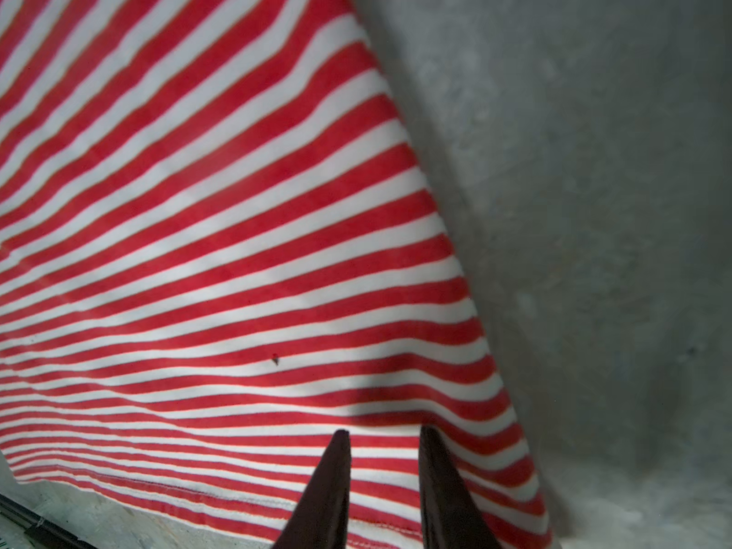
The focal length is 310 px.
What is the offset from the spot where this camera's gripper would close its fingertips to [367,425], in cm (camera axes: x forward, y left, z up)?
(0.8, 0.4, 0.3)

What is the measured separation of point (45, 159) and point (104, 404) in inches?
4.83

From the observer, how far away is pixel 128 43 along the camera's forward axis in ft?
0.244

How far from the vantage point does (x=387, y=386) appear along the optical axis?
0.307ft

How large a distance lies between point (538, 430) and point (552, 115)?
0.071m

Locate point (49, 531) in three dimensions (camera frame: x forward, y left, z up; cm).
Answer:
(36.7, 34.8, -26.6)

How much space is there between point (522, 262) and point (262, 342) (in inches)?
3.22

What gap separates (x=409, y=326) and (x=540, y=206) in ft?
0.135

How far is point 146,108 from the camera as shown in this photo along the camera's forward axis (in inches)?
3.13

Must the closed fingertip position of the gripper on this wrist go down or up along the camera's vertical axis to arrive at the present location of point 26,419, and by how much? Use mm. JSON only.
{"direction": "down", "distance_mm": 48}

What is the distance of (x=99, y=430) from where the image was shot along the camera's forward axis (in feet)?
0.622

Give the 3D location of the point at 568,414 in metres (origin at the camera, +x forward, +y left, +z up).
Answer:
(0.074, -0.050, -0.032)

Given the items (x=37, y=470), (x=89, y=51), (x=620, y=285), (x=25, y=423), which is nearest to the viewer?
(x=620, y=285)

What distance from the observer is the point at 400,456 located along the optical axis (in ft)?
0.334

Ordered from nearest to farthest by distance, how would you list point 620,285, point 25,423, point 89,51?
1. point 620,285
2. point 89,51
3. point 25,423

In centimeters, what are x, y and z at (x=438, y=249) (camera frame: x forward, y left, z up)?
(7.1, -1.7, 0.6)

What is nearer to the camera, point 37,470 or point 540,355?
point 540,355

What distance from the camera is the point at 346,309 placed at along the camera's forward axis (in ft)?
0.288

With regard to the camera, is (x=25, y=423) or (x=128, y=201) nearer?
(x=128, y=201)

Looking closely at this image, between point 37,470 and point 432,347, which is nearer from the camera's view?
point 432,347

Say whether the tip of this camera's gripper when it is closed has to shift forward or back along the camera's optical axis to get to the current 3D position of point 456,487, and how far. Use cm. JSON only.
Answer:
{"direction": "back", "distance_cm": 2.6}

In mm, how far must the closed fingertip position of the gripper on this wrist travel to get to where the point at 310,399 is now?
28

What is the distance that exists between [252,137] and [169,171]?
0.030 metres

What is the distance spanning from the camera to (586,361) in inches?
2.67

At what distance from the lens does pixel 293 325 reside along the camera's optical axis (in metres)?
0.097

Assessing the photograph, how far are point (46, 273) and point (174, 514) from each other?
0.475ft

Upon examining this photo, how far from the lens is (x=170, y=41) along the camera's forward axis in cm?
6.9
